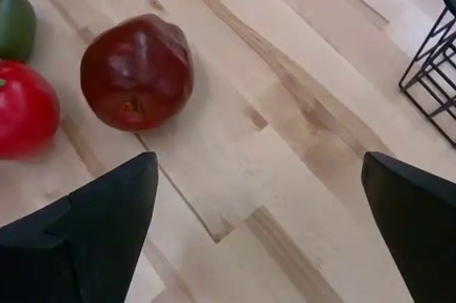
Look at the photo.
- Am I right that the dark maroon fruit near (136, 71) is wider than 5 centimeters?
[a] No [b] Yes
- b
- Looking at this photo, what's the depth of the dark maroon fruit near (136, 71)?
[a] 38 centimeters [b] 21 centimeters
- b
